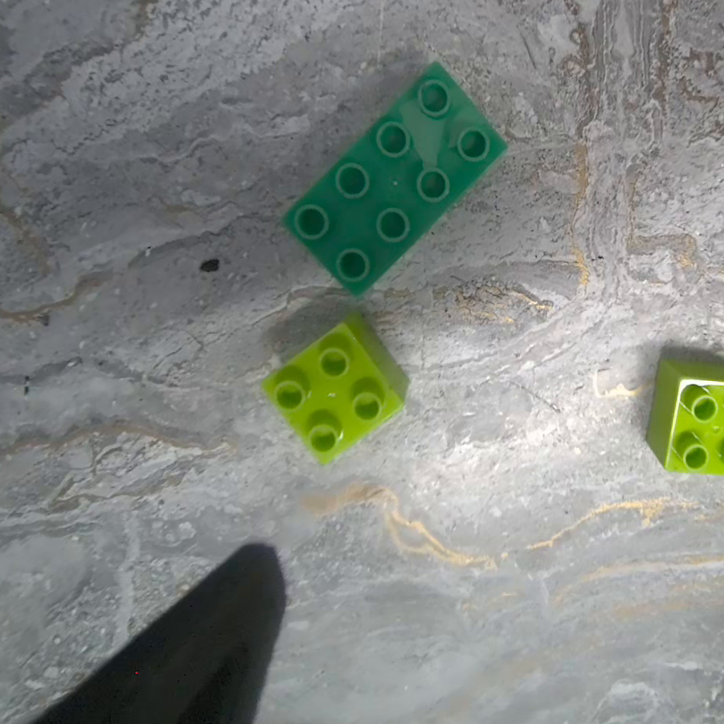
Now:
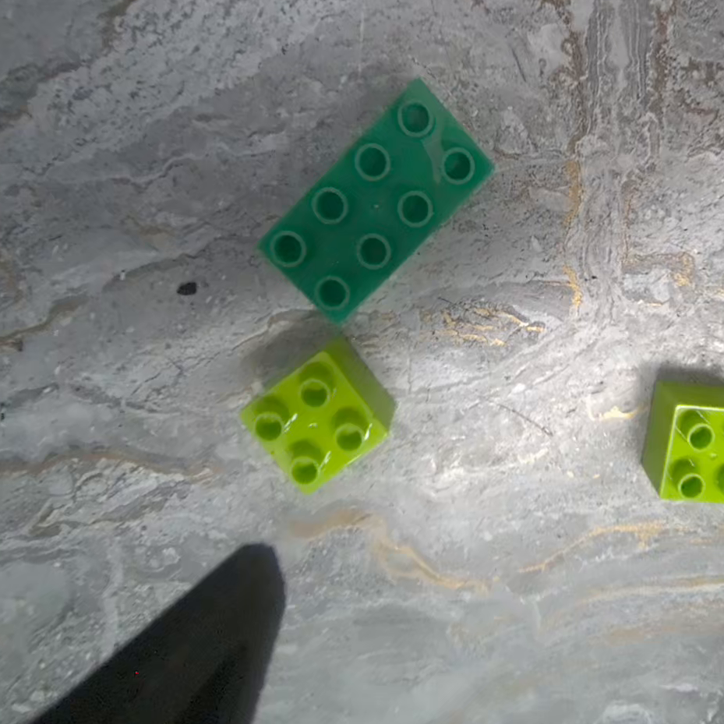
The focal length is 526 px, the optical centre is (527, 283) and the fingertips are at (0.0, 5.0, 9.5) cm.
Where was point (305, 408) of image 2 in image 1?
[324, 377]
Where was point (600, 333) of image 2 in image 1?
[606, 311]
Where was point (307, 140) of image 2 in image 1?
[328, 123]
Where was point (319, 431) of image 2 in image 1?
[338, 401]
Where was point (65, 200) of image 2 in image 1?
[95, 179]
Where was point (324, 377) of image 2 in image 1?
[344, 347]
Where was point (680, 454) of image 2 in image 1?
[684, 427]
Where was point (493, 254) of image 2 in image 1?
[504, 234]
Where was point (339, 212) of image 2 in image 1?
[361, 187]
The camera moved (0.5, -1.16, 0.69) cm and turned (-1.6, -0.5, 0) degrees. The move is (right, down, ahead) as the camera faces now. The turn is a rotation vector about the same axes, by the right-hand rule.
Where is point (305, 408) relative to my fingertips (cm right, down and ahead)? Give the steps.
In image 1: (324, 377)
Lens distortion: small
Without the rotation = (324, 377) rotated by (1.6, 0.5, 0) degrees = (330, 362)
Disparity in y = 362 − 408 = -46 px
Pixels from centre = 362 − 283 = 79 px
Depth = (focal length × move down − pixels from centre × move ahead) ÷ disparity = (526 × (-1.16) − 79 × 0.69) ÷ (-46) = (-610.16 − 54.51) ÷ (-46) = -664.67 ÷ (-46) = 14.4 cm
Right of the camera ≈ -6.1 cm
Down from the camera ≈ 3.2 cm
From the fingertips = (right, down, depth) − fingertips = (-6.1, 3.2, 14.4) − (0.0, 5.0, 9.5) = (-6.1, -1.8, 4.9) cm
Between the fingers? no
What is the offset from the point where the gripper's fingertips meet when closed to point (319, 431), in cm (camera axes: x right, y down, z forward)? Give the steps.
In image 1: (338, 401)
Lens distortion: small
Without the rotation = (338, 401) rotated by (1.6, 0.5, 0) degrees = (344, 385)
Disparity in y = 385 − 431 = -46 px
Pixels from centre = 385 − 283 = 102 px
Depth = (focal length × move down − pixels from centre × move ahead) ÷ disparity = (526 × (-1.16) − 102 × 0.69) ÷ (-46) = (-610.16 − 70.38) ÷ (-46) = -680.54 ÷ (-46) = 14.8 cm
Right of the camera ≈ -5.9 cm
Down from the camera ≈ 3.9 cm
From the fingertips = (right, down, depth) − fingertips = (-5.9, 3.9, 14.8) − (0.0, 5.0, 9.5) = (-5.9, -1.1, 5.3) cm
Between the fingers? no
